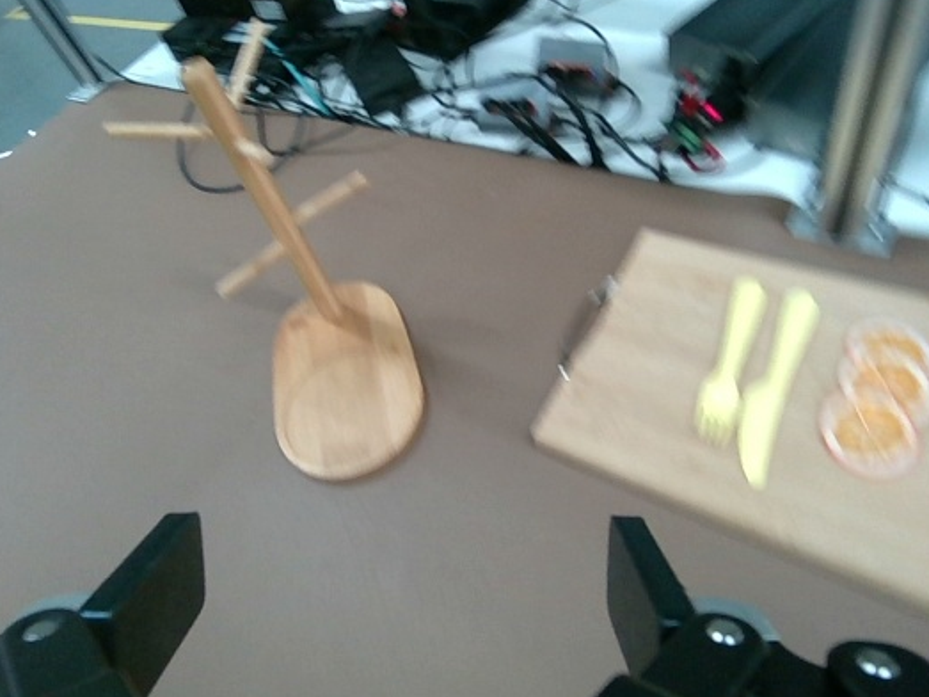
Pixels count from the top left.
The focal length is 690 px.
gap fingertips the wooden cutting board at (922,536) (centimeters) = 42.4
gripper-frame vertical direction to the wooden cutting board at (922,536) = down
